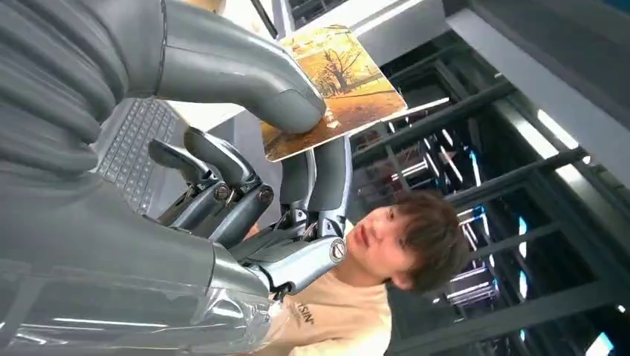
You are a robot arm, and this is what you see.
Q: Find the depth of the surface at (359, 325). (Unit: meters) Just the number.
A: 0.636
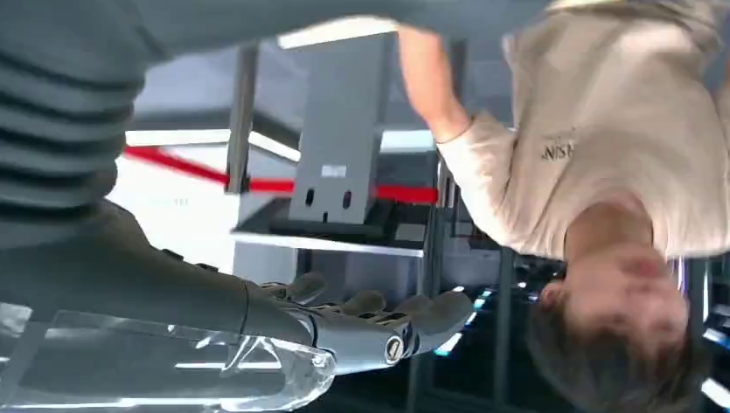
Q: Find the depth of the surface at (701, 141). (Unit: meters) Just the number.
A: 0.551
